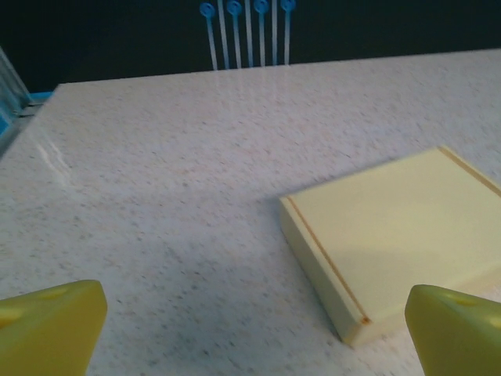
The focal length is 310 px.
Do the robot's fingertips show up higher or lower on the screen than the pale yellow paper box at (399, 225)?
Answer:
In the picture, the robot's fingertips appear lower than the pale yellow paper box at (399, 225).
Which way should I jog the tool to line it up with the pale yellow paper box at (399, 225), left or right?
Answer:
Easy: right.
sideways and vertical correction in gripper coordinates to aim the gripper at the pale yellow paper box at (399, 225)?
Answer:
Move 0.097 metres right and 0.043 metres down.
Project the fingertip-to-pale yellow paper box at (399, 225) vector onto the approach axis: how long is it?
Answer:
0.105 metres.
